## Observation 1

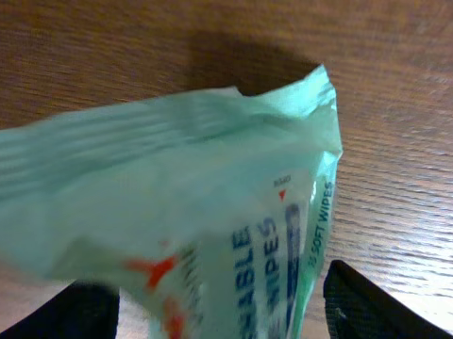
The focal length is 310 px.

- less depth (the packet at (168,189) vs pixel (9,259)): The packet at (168,189).
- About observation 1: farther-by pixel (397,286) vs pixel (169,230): 0.025 m.
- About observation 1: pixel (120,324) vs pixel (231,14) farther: Pixel (120,324).
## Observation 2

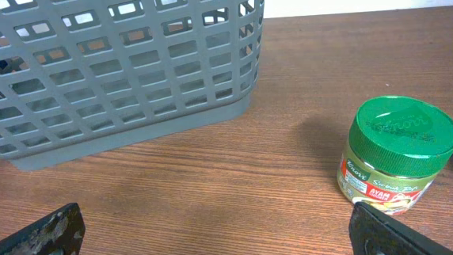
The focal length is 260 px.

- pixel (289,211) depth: 0.242 m.
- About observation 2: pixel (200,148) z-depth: 0.312 m.
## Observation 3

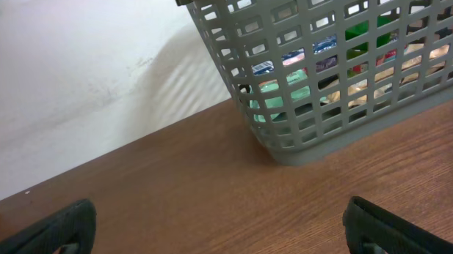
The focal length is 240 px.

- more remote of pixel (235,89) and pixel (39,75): Pixel (39,75).
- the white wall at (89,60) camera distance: 0.525 m.
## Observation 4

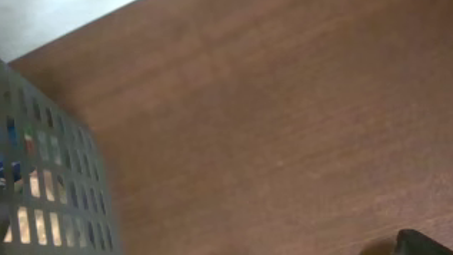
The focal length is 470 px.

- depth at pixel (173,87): 0.538 m.
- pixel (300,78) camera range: 0.508 m.
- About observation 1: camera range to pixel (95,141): 0.089 m.
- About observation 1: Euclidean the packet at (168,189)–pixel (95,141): 0.027 m.
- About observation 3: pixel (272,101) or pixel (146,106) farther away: Pixel (146,106).
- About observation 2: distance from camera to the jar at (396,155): 0.178 m.
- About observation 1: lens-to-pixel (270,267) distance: 0.073 m.
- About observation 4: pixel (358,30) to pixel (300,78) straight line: 0.078 m.
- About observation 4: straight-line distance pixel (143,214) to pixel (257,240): 0.125 m.
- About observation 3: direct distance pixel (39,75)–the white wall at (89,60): 0.108 m.
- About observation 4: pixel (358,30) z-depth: 0.507 m.
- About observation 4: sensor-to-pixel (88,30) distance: 0.585 m.
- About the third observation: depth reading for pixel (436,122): 0.323 m.
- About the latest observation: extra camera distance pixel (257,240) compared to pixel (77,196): 0.075 m.
